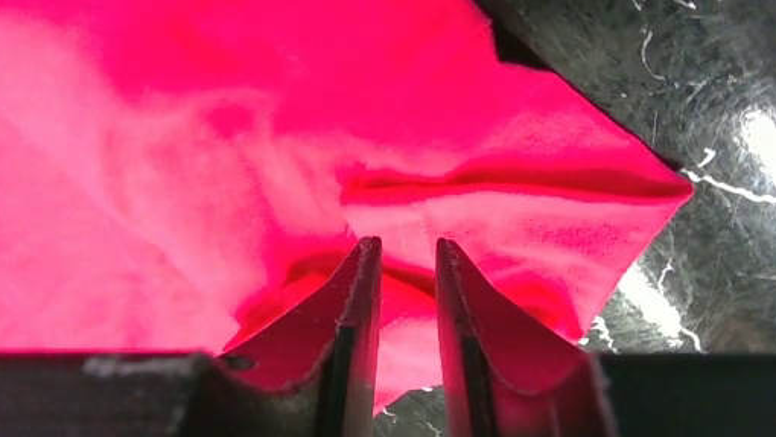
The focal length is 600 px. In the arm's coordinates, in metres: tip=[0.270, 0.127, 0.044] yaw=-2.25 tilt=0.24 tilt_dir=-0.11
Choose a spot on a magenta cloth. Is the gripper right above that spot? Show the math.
Magenta cloth: at (203, 75)
Spot straight below the gripper: (422, 177)
Gap right in the image ≈ -0.052 m
Gap up in the image ≈ 0.038 m
Image right, in the arm's axes = (cos(yaw), sin(yaw)) = (cos(-2.25), sin(-2.25)) = (-0.628, -0.778)
Image up, in the arm's axes = (-sin(yaw), cos(yaw)) = (0.778, -0.628)
Move = gap right * image right + gap up * image up = -0.052 * (-0.628, -0.778) + 0.038 * (0.778, -0.628) = (0.062, 0.017) m
Goal = tip + move = (0.270, 0.127) + (0.062, 0.017) = (0.332, 0.144) m
Length of the move = sqrt(0.062^2 + 0.017^2) = 0.064 m
Lined up (within 0.02 m)? 0.064 >= 0.02, so no
